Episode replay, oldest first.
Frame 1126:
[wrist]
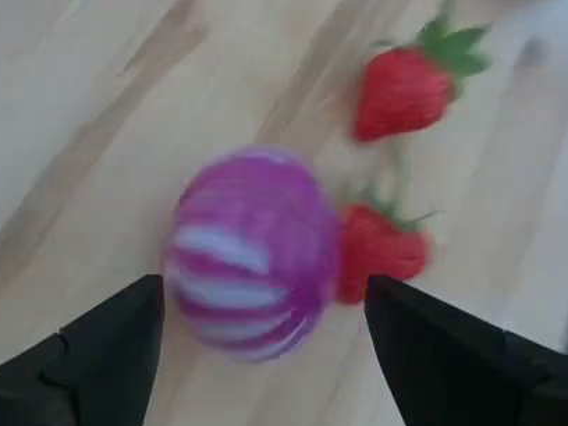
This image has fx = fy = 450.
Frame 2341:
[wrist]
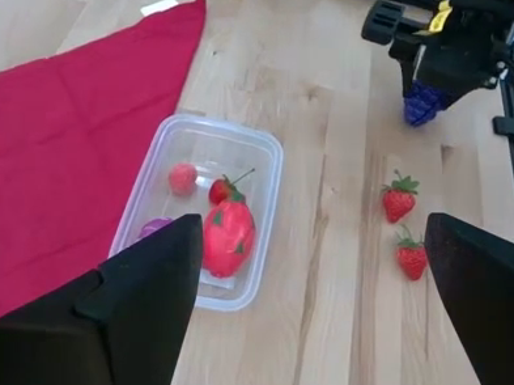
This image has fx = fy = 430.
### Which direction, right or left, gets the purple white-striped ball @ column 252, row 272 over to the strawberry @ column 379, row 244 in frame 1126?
right

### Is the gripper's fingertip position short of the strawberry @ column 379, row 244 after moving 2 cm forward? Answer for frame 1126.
yes

